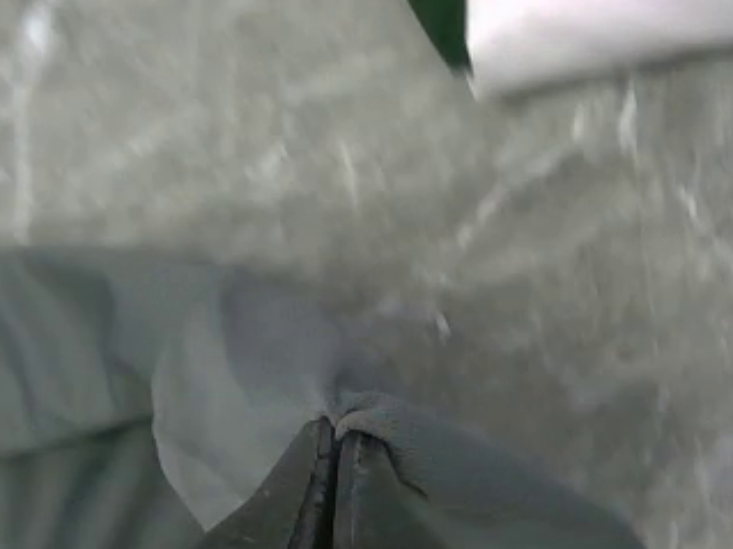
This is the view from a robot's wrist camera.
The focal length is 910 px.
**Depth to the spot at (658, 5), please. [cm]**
About 27.2 cm from the camera.

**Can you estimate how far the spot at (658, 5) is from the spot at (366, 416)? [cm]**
About 18.4 cm, straight-line.

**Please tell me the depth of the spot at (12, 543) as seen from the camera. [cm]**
That's 32.3 cm.

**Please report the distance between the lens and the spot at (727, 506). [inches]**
Looks like 11.3 in.

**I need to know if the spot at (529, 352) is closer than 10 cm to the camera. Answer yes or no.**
No

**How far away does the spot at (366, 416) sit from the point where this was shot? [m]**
Close to 0.146 m.

